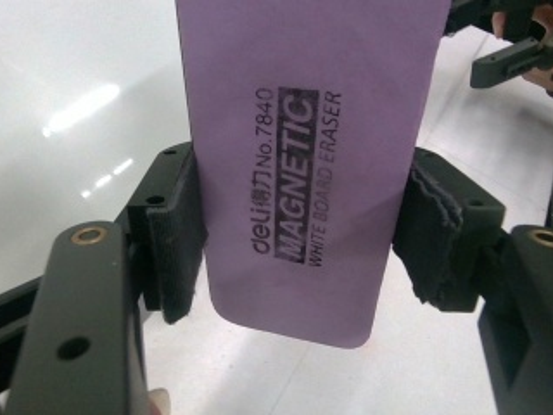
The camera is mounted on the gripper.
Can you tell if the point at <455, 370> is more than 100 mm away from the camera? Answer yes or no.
Yes.
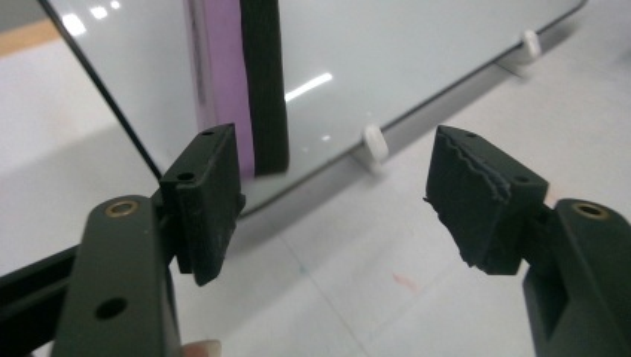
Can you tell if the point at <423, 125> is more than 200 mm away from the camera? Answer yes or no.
Yes.
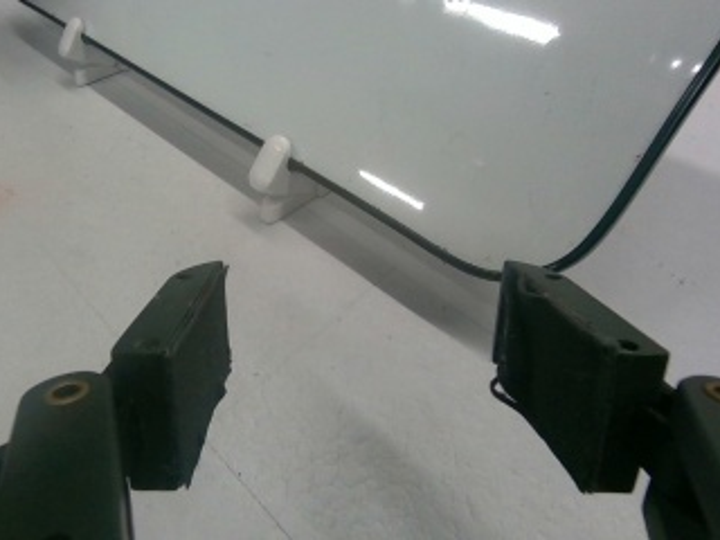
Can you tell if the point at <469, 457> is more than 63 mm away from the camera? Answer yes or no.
Yes.
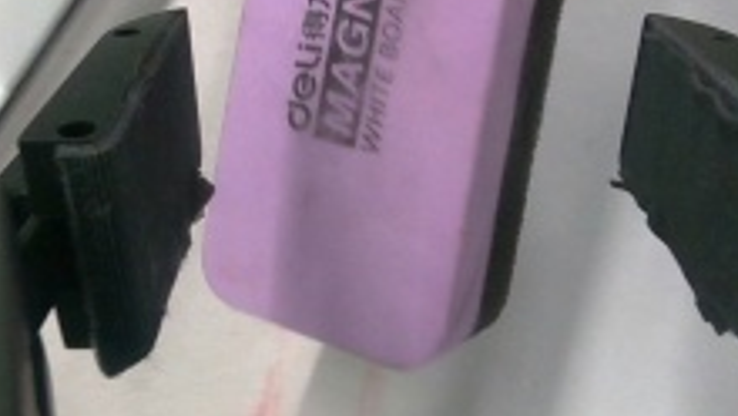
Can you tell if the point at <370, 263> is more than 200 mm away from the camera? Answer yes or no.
No.
